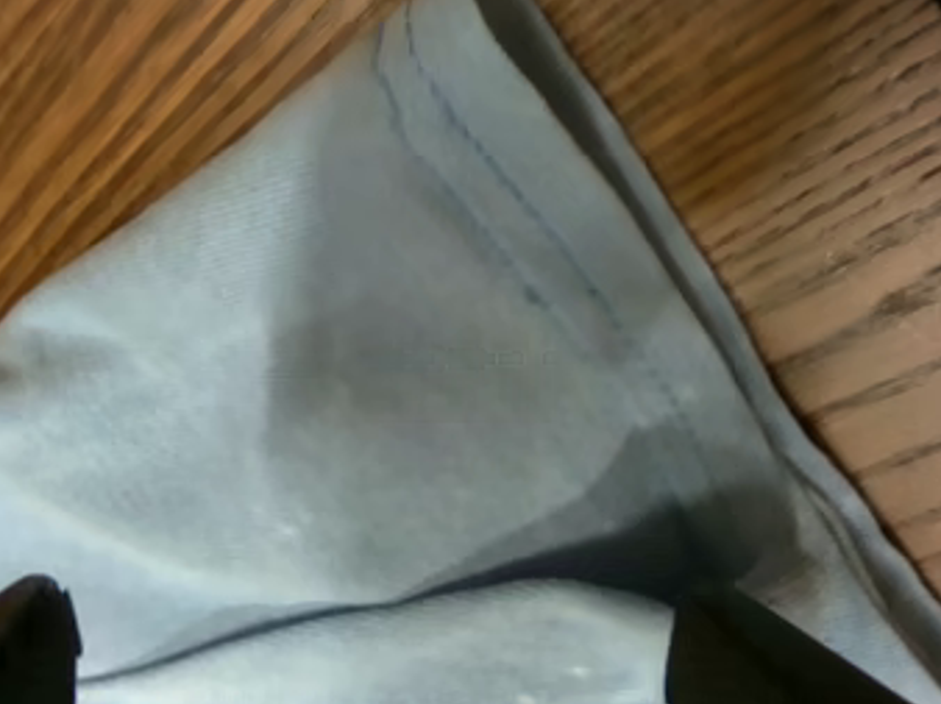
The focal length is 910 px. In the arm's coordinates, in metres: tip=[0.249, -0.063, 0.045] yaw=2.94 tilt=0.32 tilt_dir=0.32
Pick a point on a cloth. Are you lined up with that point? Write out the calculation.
Cloth: pixel (374, 429)
Going straight down, the gripper lands at: (465, 348)
Error right in the picture ≈ -0.014 m
Error up in the picture ≈ -0.018 m
Picture right, in the arm's axes = (cos(yaw), sin(yaw)) = (cos(2.94), sin(2.94)) = (-0.980, 0.200)
Picture up, in the arm's axes = (-sin(yaw), cos(yaw)) = (-0.200, -0.980)
Move = error right · picture right + error up · picture up = -0.014 · (-0.980, 0.200) + (-0.018) · (-0.200, -0.980) = (0.017, 0.015) m
New position = tip + move = (0.249, -0.063) + (0.017, 0.015) = (0.266, -0.048) m
Distance to move = √(0.017² + 0.015²) = 0.023 m
Lined up (within 0.02 m)? 0.023 ≥ 0.02, so no
